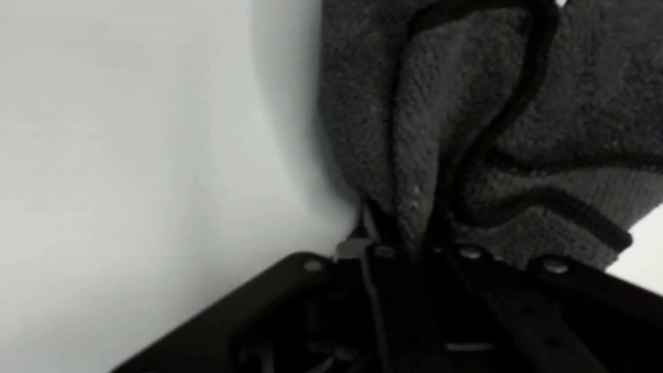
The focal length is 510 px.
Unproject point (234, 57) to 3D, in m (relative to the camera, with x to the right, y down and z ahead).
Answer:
(-0.037, -0.049, 0.190)

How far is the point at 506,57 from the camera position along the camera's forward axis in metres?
0.144

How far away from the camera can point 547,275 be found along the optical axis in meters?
0.120

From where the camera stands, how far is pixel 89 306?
0.581 ft

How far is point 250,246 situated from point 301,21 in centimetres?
8.7

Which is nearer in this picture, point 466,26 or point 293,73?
point 466,26

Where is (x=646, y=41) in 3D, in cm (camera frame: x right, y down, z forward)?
(8.4, -3.9, 14.1)

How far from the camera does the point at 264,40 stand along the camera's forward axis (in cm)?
19.1

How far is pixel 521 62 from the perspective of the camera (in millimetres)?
145

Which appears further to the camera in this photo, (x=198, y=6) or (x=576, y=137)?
(x=198, y=6)

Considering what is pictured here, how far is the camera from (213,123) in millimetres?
187

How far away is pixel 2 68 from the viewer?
0.189m

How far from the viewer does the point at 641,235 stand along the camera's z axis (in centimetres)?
18.5

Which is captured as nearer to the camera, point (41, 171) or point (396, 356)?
point (396, 356)

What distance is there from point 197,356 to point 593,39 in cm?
13.0

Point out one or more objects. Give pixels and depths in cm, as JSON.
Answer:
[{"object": "towel", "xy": [479, 89], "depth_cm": 14.7}]

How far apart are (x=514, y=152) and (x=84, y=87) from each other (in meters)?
0.154

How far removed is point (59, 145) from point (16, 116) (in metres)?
0.021
